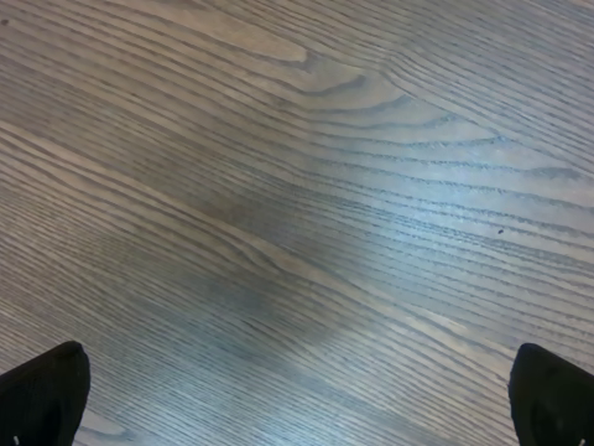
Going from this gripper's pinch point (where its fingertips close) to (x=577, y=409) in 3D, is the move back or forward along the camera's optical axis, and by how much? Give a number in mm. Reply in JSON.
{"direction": "back", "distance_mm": 26}

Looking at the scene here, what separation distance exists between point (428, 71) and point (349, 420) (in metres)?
0.232

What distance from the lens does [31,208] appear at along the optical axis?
27.0 cm

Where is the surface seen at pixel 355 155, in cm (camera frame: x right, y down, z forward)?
(3.7, -4.3, 25.6)

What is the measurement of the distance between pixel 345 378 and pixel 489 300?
0.347ft

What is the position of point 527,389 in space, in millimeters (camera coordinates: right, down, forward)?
(47, 34, 82)

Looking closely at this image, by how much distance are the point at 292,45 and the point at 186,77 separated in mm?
71

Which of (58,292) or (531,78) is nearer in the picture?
(531,78)

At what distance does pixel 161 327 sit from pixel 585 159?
0.293 m

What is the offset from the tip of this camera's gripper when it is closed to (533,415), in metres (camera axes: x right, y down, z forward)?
(0.050, 0.005, -0.014)

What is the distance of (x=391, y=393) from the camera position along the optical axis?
0.869 ft

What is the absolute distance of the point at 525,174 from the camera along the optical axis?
0.251 m

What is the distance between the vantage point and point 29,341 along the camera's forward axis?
0.276m

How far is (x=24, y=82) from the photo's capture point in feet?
0.868

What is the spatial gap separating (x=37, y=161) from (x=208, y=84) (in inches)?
5.01

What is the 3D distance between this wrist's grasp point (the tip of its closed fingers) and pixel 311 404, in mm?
194

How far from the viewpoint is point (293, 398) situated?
0.268 m

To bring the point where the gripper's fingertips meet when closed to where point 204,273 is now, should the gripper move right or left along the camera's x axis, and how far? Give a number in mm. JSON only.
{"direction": "left", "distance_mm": 59}

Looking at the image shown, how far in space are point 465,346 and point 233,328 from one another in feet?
0.500

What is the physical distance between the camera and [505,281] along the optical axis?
25.6 cm

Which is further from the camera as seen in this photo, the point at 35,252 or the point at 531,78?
the point at 35,252

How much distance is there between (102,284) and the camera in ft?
0.887

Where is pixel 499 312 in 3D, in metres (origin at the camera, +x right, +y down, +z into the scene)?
(0.130, 0.058, 0.258)

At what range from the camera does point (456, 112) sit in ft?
0.824

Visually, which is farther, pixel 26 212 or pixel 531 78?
pixel 26 212
